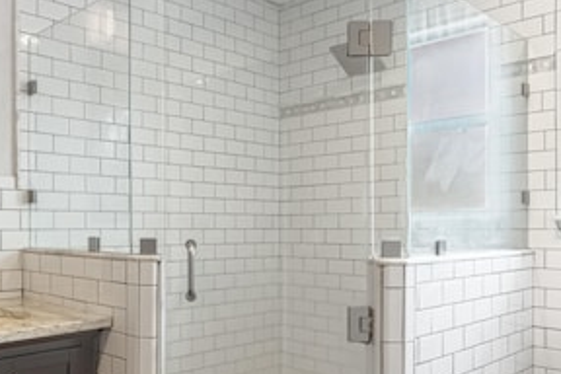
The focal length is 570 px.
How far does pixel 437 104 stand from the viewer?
2351mm

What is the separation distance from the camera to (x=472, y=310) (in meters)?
2.31

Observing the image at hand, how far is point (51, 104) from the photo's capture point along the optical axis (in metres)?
2.42

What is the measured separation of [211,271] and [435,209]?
1059 mm

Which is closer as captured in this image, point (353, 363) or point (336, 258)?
point (353, 363)

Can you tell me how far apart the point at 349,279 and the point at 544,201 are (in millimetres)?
976

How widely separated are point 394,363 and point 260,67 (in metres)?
1.75

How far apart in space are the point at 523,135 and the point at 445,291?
1.03 meters

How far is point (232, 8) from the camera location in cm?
310

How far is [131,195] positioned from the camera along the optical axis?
2.26 meters

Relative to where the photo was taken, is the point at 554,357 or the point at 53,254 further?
the point at 554,357

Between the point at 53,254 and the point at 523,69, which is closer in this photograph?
the point at 53,254

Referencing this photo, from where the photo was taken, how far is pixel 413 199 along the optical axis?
2.13 m

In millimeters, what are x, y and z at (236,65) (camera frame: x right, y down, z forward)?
(-246, -630, 3033)

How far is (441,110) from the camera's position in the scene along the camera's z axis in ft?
7.79

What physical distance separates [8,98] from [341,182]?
5.21 ft

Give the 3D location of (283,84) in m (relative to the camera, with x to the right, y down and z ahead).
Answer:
(-0.01, -0.52, 3.04)

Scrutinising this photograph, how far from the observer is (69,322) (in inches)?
71.3

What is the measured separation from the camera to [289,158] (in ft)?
10.1

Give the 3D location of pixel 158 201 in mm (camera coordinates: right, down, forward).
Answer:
(-544, 65, 2475)

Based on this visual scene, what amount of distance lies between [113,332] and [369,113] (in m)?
1.33
